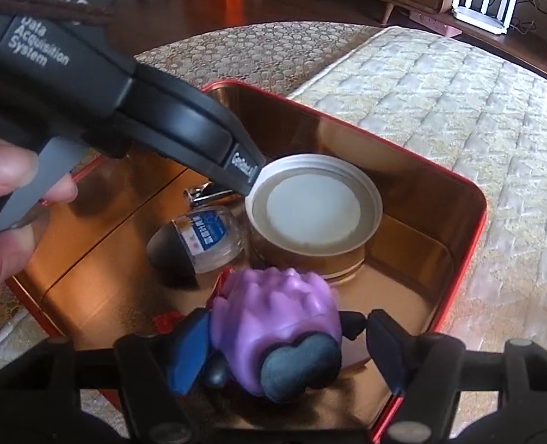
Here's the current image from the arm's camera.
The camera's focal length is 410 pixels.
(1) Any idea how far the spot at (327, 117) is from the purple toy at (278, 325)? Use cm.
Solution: 13.8 cm
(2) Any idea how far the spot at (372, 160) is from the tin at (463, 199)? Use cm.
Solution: 5.7 cm
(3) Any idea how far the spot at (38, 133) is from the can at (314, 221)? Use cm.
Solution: 14.8 cm
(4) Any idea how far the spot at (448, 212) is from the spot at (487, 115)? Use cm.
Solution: 20.1 cm
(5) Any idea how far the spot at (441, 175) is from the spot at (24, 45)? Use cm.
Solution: 19.2 cm
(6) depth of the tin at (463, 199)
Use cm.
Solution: 19.5 cm
